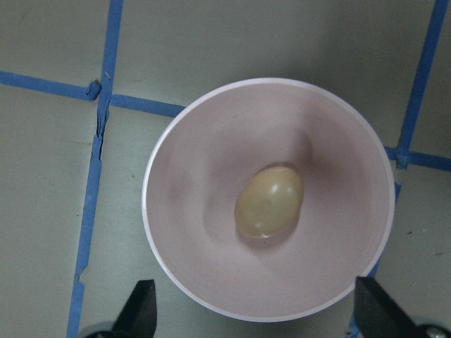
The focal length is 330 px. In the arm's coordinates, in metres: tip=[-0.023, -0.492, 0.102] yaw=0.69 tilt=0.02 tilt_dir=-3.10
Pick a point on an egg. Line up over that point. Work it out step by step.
Egg: at (268, 203)
Going straight down, the gripper lands at: (247, 239)
Offset right in the image ≈ 0.015 m
Offset up in the image ≈ 0.028 m
Image right, in the arm's axes = (cos(yaw), sin(yaw)) = (cos(0.69), sin(0.69)) = (0.771, 0.637)
Image up, in the arm's axes = (-sin(yaw), cos(yaw)) = (-0.637, 0.771)
Move = offset right * image right + offset up * image up = 0.015 * (0.771, 0.637) + 0.028 * (-0.637, 0.771) = (-0.006, 0.031) m
New position = tip + move = (-0.023, -0.492) + (-0.006, 0.031) = (-0.029, -0.461) m
Length of the move = sqrt((-0.006)^2 + 0.031^2) = 0.032 m
Lined up already (within 0.02 m)? 0.032 >= 0.02, so no
